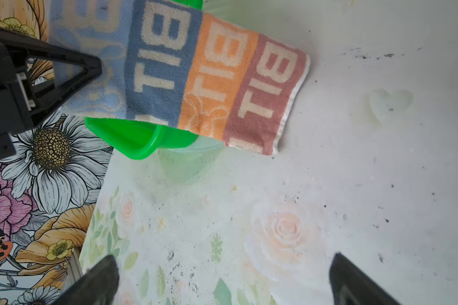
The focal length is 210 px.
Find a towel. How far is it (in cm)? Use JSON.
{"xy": [198, 74], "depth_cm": 23.2}
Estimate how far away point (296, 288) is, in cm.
22.5
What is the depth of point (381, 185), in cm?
19.6
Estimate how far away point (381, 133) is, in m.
0.204
